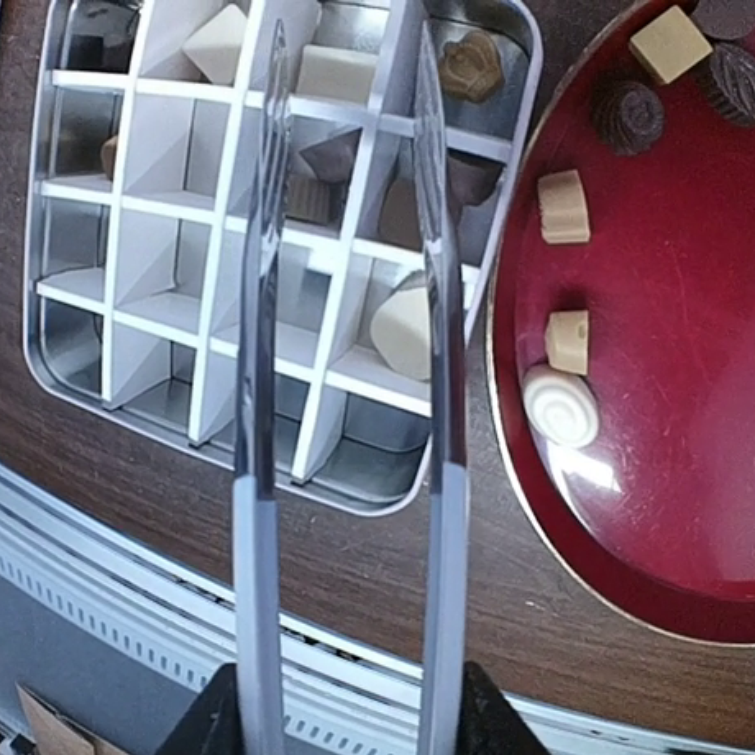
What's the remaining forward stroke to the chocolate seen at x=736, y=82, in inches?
4.3 inches
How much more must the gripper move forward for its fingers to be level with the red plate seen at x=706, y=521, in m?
0.111 metres
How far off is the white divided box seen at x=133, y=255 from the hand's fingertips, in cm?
17.9 centimetres
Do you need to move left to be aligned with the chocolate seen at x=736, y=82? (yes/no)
no
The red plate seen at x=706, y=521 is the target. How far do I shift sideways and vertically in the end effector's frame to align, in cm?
right 16.7 centimetres; down 5.5 centimetres
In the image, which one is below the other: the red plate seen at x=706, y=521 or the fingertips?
the fingertips
